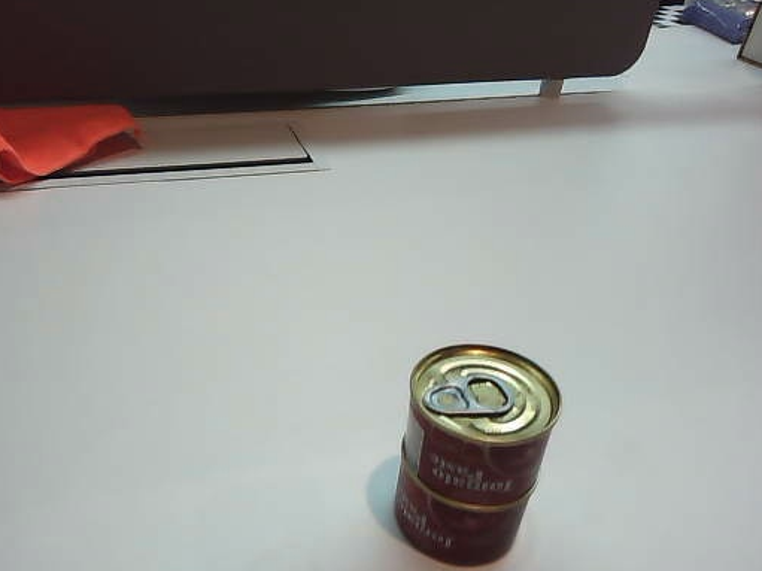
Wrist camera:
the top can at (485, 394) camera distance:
248 mm
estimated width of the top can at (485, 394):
53 mm
